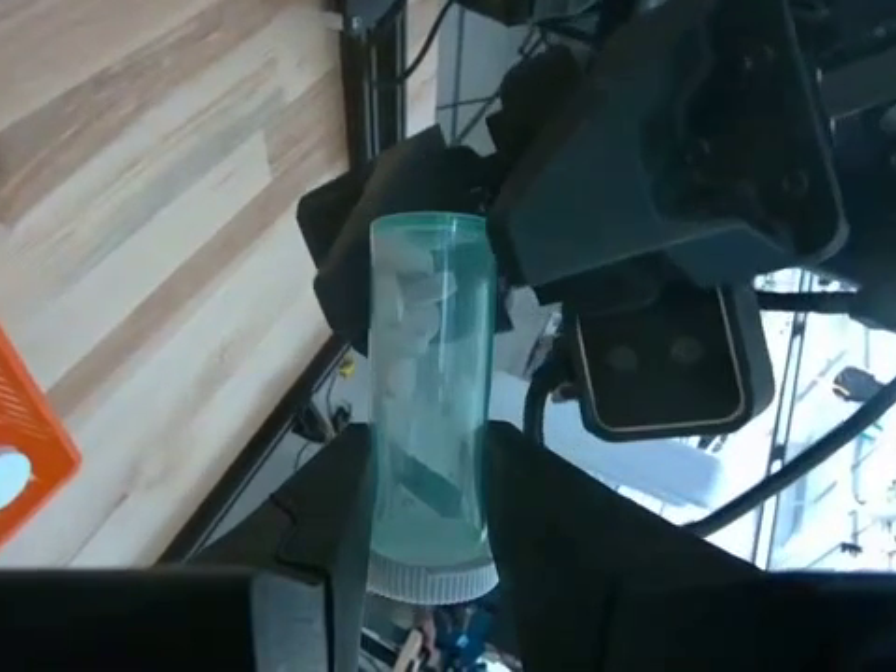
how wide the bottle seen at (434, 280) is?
About 0.018m, judging by the image.
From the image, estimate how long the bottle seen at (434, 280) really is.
I'd guess 0.062m.
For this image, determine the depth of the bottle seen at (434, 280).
The bottle seen at (434, 280) sits about 0.094m away.
